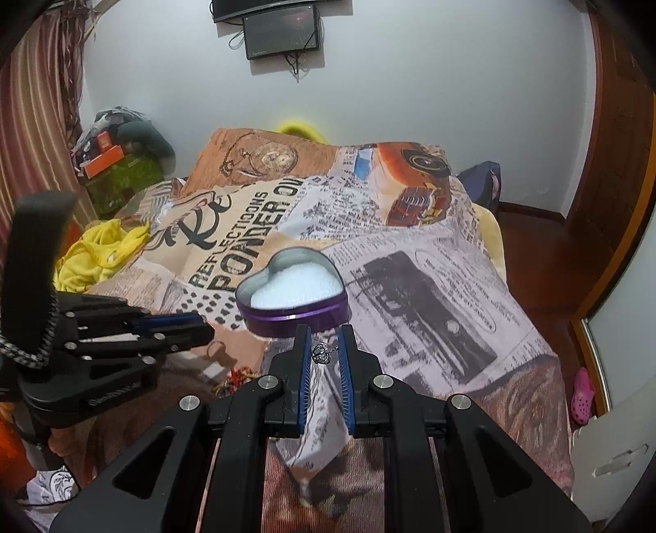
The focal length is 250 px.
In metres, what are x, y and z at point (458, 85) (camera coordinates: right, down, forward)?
(0.772, -1.032, 0.966)

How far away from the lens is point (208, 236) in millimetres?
355

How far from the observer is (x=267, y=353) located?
0.208 metres

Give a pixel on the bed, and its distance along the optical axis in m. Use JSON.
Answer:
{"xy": [431, 287], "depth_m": 0.245}

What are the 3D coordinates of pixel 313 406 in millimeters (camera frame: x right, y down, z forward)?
(-4, 100, 168)

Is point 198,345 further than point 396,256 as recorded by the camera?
No

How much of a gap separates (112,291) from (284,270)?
0.726ft

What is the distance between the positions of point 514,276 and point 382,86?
1.250m

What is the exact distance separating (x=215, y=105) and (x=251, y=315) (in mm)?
1579

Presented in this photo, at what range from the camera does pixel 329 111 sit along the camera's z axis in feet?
4.027

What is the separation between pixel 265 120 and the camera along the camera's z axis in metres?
1.294

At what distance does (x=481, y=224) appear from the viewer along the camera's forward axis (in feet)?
1.409

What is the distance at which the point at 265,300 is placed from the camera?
0.228 metres

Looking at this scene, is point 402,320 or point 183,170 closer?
point 402,320

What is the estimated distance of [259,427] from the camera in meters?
0.061

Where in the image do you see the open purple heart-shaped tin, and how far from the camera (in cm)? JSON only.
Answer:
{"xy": [293, 296], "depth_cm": 23.2}

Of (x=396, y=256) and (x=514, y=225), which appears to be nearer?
(x=396, y=256)

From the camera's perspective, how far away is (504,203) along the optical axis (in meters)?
1.410

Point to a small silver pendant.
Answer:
[322, 354]

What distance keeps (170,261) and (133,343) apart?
21.6 cm
